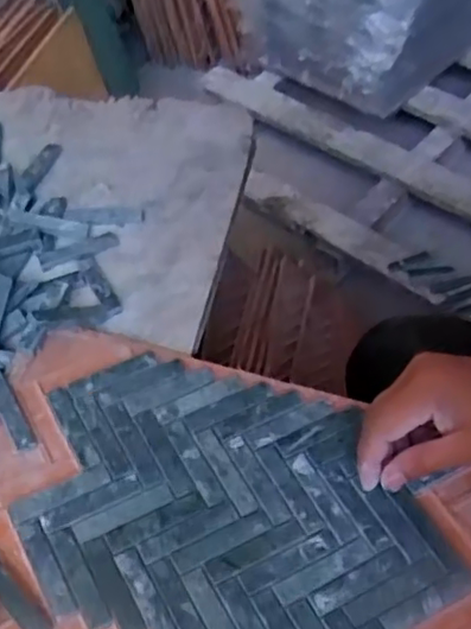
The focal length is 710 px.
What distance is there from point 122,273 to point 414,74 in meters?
0.919

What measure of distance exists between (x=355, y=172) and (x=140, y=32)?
605 mm

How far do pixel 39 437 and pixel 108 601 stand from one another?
11.7cm

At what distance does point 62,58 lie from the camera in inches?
43.07

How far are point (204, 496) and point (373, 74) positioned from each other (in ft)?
3.196

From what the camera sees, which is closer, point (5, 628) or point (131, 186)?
point (5, 628)

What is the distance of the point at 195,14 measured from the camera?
5.008 ft

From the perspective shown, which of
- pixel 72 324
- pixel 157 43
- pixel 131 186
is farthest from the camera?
pixel 157 43

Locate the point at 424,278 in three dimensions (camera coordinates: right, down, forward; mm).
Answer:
(259, -46, 1024)

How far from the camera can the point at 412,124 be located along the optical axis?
1.297 metres

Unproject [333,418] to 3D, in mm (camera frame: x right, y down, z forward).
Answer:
(64, 69, 466)

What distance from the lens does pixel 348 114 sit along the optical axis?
1.303 metres

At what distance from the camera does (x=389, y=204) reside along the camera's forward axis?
1.165m

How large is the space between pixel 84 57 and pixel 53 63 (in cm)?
7.1

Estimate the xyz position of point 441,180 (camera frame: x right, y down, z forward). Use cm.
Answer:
(32.3, -20.5, 119.4)

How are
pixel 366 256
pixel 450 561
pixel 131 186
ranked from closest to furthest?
pixel 450 561 → pixel 131 186 → pixel 366 256

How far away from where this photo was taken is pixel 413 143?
4.152 ft

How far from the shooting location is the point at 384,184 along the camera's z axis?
1188mm

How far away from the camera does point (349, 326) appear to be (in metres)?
0.831

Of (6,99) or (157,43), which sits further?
(157,43)

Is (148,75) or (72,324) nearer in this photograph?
(72,324)

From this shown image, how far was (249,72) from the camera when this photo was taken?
4.805 feet

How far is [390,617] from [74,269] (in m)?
0.334
